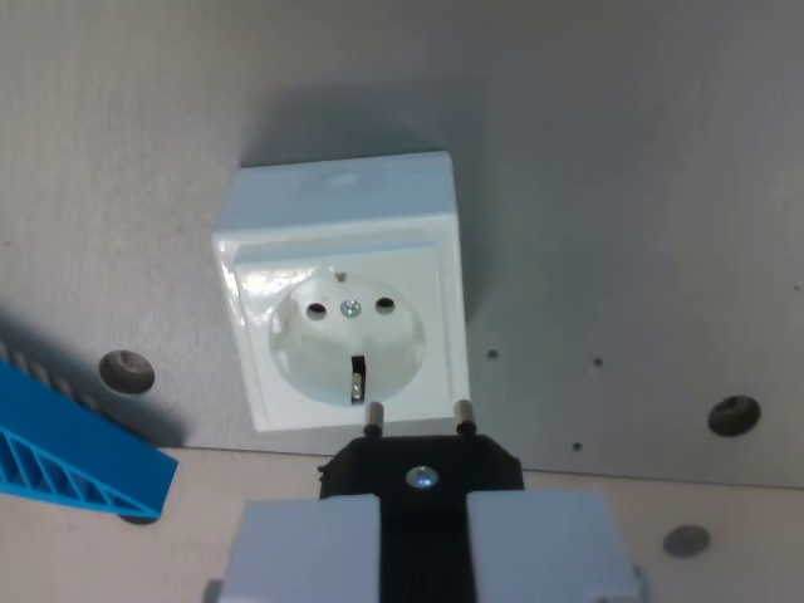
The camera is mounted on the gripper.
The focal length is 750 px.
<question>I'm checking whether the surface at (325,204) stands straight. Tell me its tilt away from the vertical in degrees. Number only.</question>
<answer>3</answer>
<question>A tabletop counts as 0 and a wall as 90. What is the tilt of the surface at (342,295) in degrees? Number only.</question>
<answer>8</answer>
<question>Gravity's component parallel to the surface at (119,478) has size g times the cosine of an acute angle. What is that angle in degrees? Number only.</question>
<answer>1</answer>
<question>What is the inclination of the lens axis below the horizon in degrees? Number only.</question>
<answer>61</answer>
